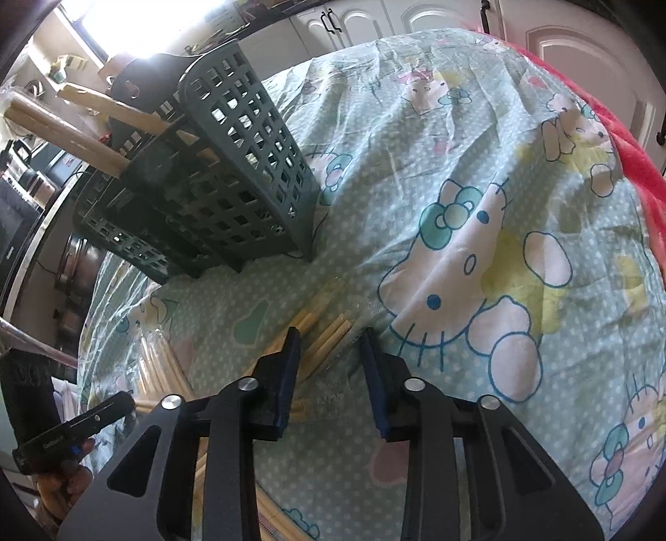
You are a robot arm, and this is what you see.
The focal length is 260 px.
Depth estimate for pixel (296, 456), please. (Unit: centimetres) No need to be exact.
10

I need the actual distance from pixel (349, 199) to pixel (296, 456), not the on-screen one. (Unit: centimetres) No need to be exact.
16

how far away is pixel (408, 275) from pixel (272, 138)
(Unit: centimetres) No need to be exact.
11

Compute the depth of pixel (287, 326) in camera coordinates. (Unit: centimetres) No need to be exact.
14

